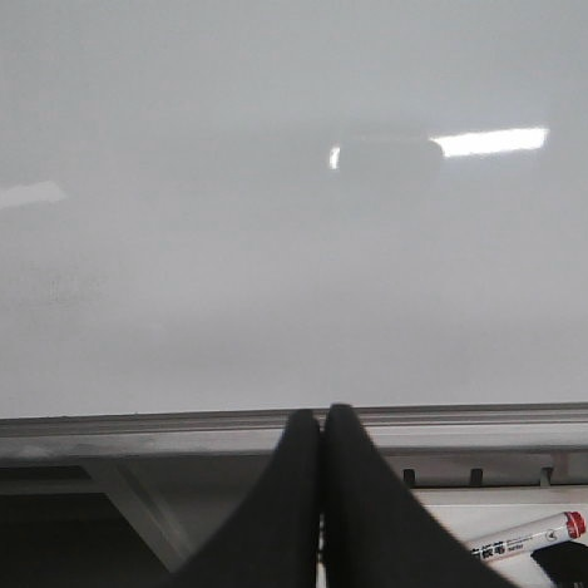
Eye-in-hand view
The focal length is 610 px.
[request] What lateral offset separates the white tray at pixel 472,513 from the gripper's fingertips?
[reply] Right 9.2cm
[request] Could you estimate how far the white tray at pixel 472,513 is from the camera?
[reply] Approximately 37.7cm
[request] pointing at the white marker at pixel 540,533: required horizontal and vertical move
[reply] Right 12.9cm, then down 19.2cm
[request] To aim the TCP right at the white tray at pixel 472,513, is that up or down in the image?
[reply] Down
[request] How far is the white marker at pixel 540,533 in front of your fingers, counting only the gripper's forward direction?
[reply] Approximately 19.0cm
